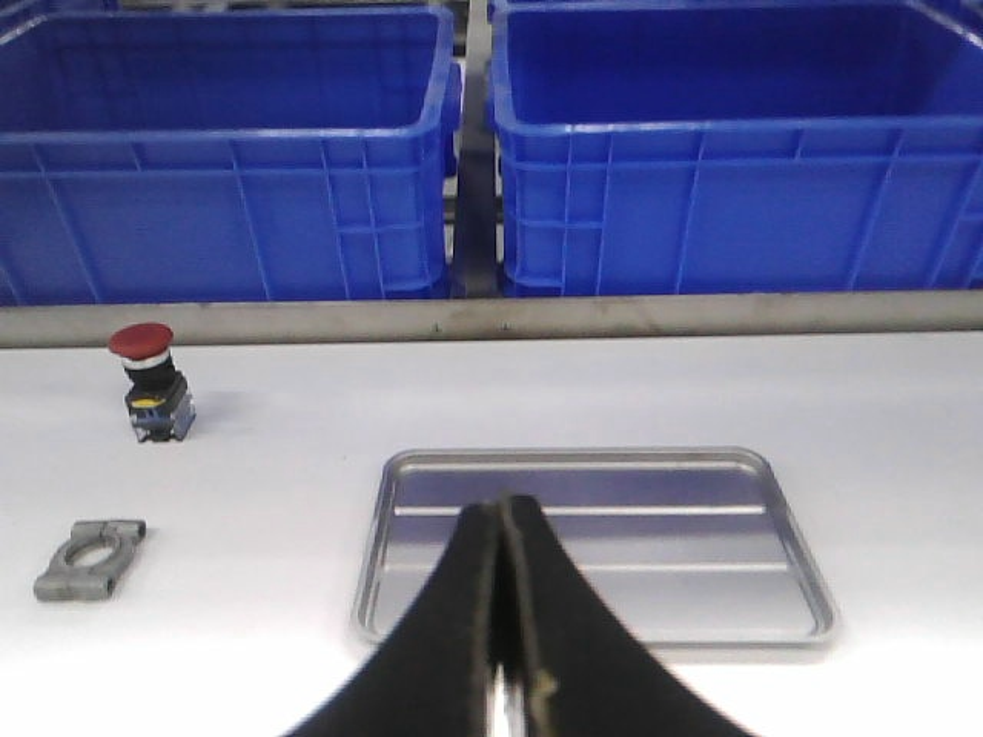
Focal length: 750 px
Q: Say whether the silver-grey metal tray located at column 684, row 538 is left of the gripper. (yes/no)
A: no
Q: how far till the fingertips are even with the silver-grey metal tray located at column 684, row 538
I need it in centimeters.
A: Looks like 26.2cm.
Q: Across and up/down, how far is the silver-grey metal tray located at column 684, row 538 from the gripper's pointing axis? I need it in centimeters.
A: Move 10.5cm right and 17.5cm down.
